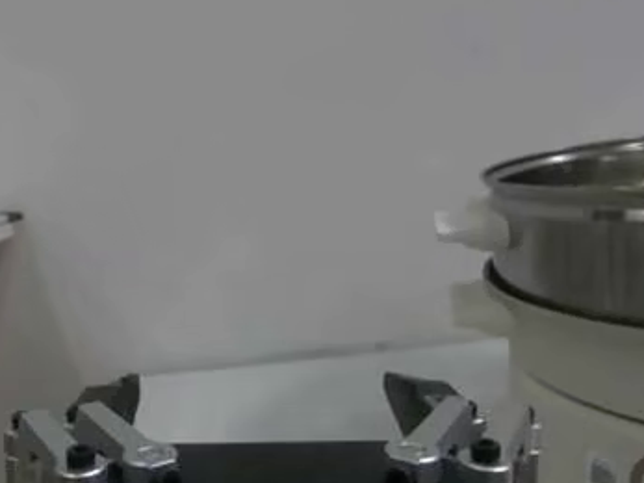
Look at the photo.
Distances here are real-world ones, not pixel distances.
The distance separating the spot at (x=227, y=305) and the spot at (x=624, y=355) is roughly 46.5 centimeters.
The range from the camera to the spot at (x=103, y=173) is 69.7 centimeters.
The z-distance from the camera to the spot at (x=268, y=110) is 68.9 centimeters.
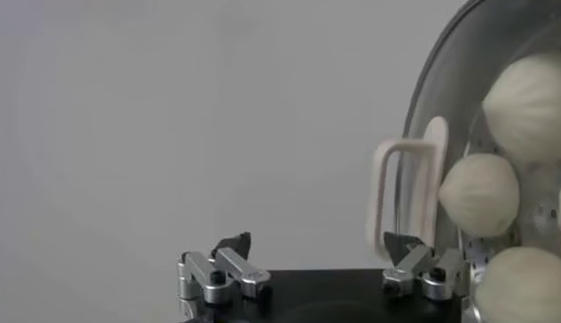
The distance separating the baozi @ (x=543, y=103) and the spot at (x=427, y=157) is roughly 8.1 centimeters.
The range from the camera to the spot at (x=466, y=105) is 31.0 centimeters.
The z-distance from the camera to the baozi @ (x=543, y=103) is 20.6 centimeters.
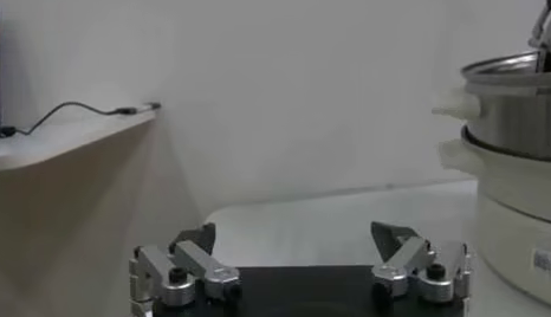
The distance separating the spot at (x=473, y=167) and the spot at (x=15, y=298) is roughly 103.0 centimeters.
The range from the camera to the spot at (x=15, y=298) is 93.1 centimeters.
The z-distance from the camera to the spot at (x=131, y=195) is 81.1 centimeters.
